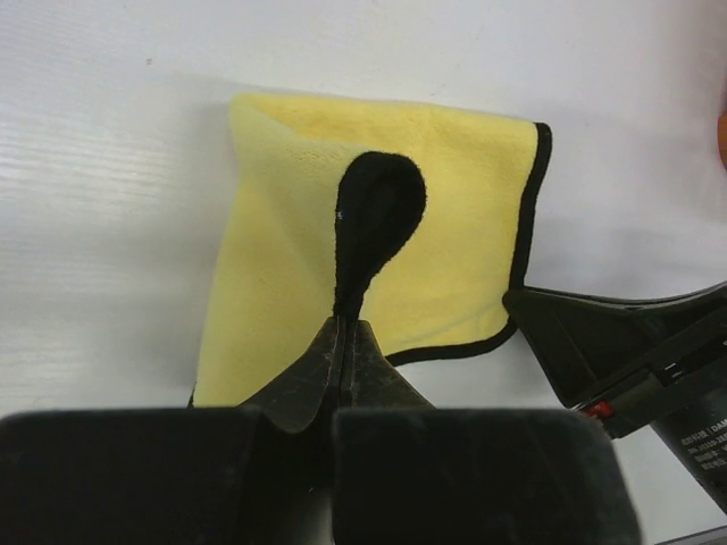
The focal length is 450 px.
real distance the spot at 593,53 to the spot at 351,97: 18.4 centimeters.
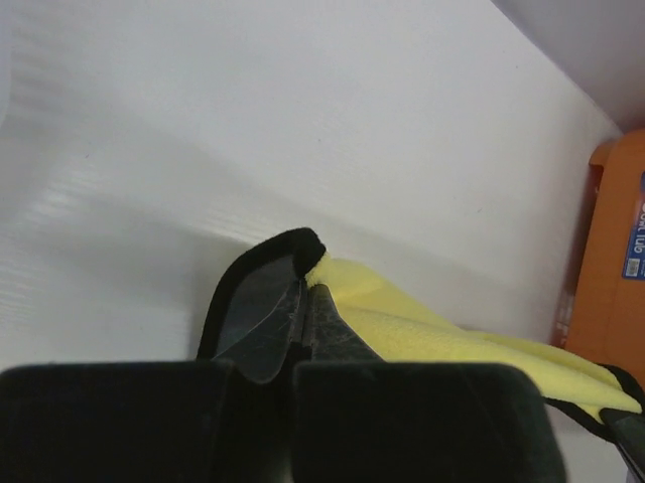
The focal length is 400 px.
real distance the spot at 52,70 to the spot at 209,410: 23.9 centimeters.
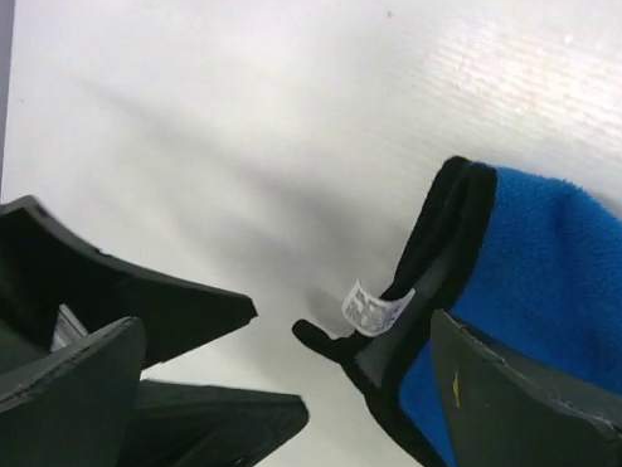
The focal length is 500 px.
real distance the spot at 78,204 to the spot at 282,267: 24.5 centimeters.
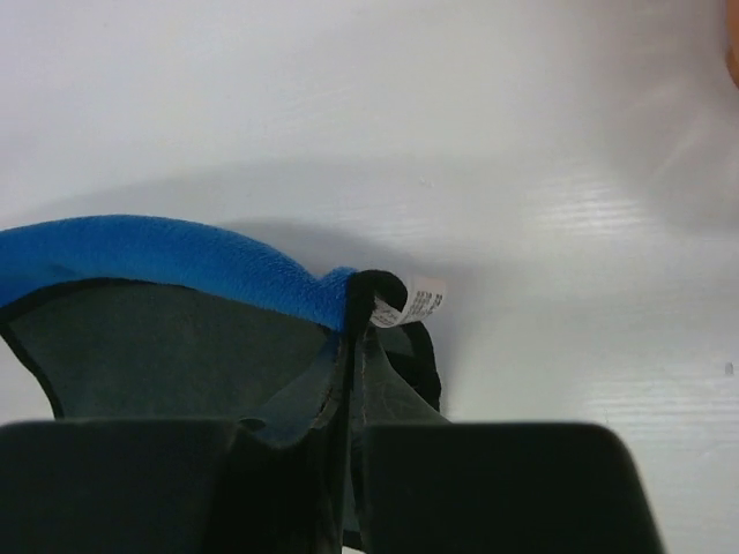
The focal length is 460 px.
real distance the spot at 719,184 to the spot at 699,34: 7.3 centimeters.
